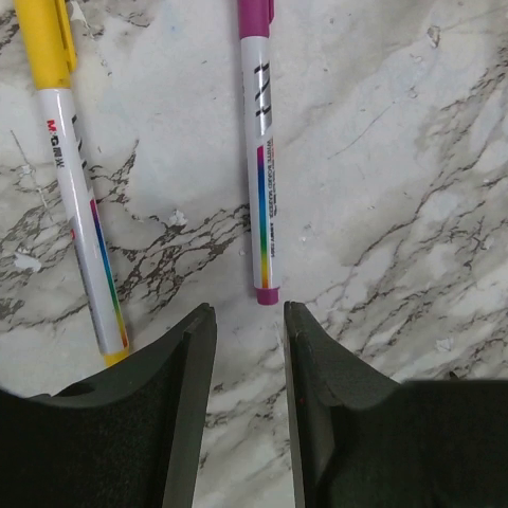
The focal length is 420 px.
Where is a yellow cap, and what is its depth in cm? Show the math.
Location: (44, 20)
Edge pixels: (26, 47), (71, 38)
Apparent size = sqrt((71 - 26)^2 + (47 - 38)^2) = 46 px
Real size: about 1.4 cm
Depth = focal length * real size / apparent size = 420 * 1.4 / 46 = 12.8 cm
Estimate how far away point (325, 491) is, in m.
0.07
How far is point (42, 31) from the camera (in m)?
0.12
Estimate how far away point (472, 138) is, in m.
0.19
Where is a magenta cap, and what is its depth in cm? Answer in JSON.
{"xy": [268, 296], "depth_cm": 16.8}
